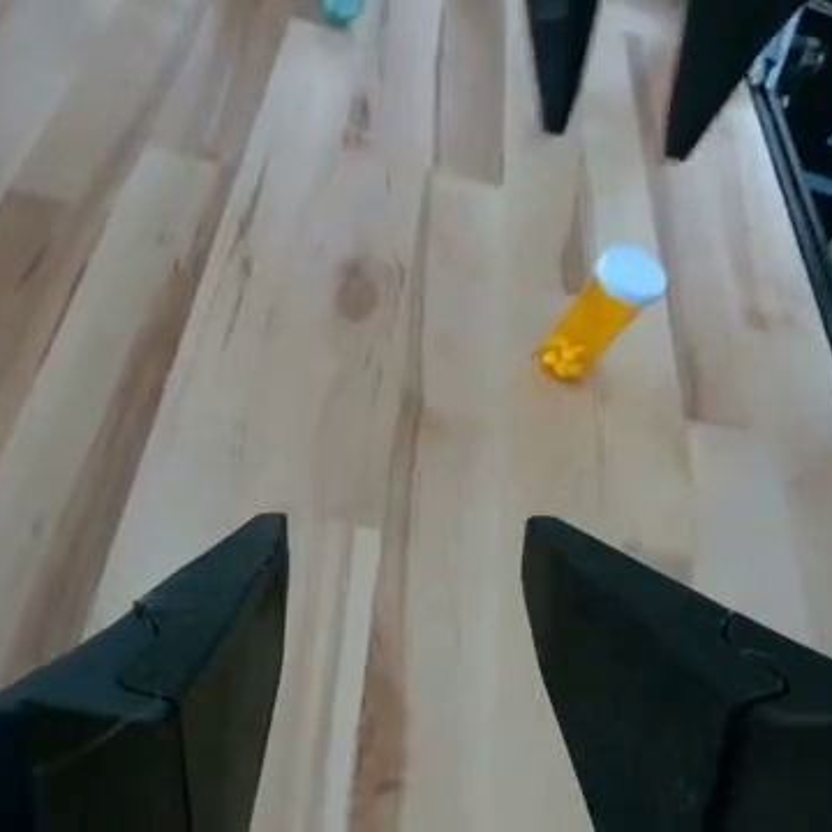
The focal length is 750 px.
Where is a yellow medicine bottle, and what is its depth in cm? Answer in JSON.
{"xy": [627, 287], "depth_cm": 28.3}
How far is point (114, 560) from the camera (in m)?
0.24
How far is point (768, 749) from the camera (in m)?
0.06
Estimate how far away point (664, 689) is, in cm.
7.0
